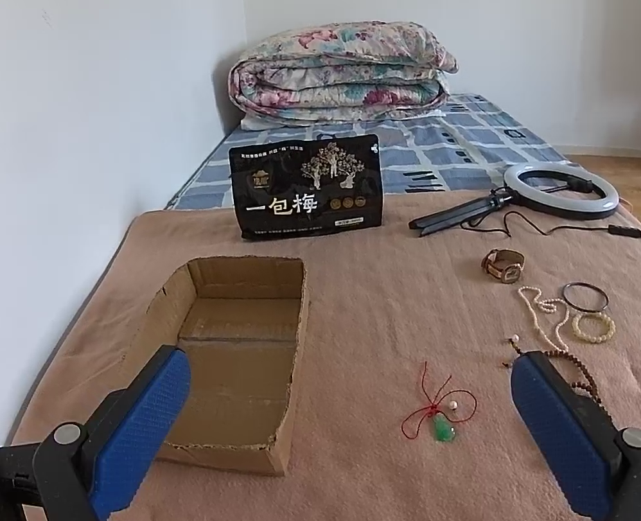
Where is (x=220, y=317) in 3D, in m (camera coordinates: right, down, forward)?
(-0.127, 0.072, 0.489)

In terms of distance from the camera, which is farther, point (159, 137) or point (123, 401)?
point (159, 137)

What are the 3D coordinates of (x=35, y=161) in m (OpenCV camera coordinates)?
(-0.400, -0.130, 0.436)

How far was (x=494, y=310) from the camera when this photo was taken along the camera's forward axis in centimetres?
45.5

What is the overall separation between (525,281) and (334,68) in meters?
0.94

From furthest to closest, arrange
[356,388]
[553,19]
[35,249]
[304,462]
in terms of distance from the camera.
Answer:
[553,19] → [35,249] → [356,388] → [304,462]

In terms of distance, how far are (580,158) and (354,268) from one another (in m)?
1.75

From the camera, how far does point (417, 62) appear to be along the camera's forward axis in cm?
109.7

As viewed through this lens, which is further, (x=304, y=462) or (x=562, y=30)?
(x=562, y=30)

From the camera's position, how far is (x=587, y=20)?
4.277ft

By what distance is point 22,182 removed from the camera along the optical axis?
1.354 ft

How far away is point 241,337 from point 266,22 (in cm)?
148.7

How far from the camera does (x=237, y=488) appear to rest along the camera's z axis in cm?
30.5

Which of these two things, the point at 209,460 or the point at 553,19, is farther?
the point at 553,19

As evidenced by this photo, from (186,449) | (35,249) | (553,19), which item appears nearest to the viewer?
(186,449)

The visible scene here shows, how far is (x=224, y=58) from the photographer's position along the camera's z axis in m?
1.23

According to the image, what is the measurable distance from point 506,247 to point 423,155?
17.98 inches

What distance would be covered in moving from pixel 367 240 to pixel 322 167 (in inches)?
5.23

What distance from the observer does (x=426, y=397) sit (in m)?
0.37

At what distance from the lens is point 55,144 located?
47.5 centimetres

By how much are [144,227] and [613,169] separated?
200.1cm

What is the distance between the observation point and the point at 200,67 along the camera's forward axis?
103.6cm

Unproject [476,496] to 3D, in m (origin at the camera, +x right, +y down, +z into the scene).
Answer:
(0.126, 0.200, 0.271)
